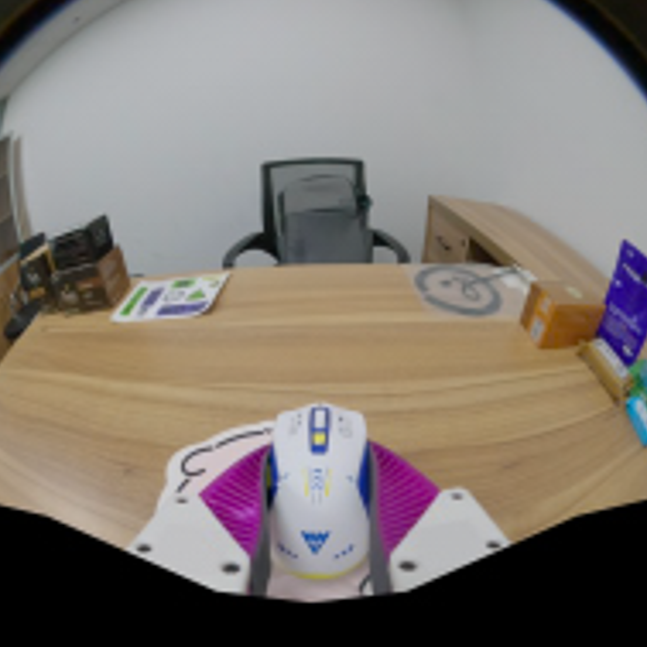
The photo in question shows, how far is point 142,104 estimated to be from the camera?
1.127 m

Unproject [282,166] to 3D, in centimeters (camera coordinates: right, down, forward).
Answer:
(-16.5, -65.9, 112.2)

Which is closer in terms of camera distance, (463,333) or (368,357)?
(368,357)

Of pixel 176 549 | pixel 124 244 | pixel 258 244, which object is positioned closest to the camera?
pixel 176 549

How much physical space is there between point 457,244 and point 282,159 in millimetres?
1019

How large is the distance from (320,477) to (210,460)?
6.37 inches

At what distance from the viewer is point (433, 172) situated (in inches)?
56.81

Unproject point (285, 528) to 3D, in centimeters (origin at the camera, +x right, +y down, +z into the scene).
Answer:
(-1.6, 9.0, 10.8)

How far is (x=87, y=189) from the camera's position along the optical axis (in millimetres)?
1374

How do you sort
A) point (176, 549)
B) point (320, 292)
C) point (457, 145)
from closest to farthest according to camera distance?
point (176, 549), point (320, 292), point (457, 145)

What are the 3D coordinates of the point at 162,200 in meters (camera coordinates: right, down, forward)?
(-0.953, -0.747, 1.496)

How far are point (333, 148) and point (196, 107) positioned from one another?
812 millimetres

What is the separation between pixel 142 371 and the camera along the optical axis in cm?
32.7

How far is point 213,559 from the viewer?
0.058 metres

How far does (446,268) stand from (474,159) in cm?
134.3

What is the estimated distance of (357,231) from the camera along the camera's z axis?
1044 millimetres

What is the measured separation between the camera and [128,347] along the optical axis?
0.366 m

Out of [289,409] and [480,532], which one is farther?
[289,409]

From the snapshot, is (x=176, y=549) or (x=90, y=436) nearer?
(x=176, y=549)

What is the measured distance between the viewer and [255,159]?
1.412 m

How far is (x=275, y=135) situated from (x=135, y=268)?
49.51 inches

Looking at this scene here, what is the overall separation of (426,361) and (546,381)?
0.169 metres

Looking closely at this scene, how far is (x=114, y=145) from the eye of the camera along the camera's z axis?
1246 millimetres
